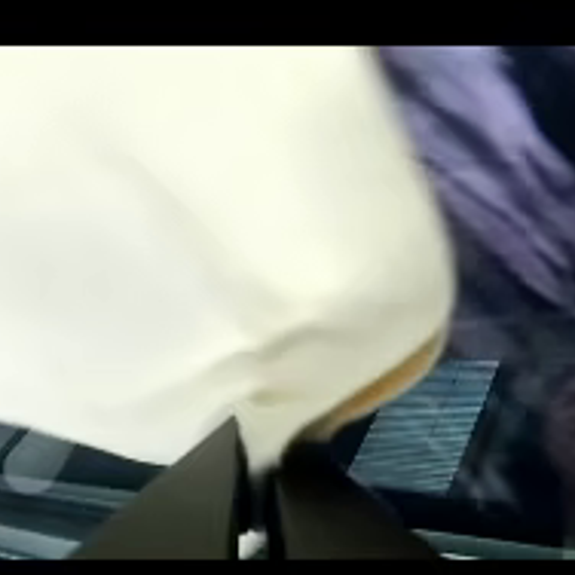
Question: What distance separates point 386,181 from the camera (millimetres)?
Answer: I'd estimate 145 mm.

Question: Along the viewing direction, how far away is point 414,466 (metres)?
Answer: Looks like 0.202 m.

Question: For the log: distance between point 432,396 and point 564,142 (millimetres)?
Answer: That's roughly 77 mm.

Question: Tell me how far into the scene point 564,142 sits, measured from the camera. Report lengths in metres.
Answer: 0.127 m.

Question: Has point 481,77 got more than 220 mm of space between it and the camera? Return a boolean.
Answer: False

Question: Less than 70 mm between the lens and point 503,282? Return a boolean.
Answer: False

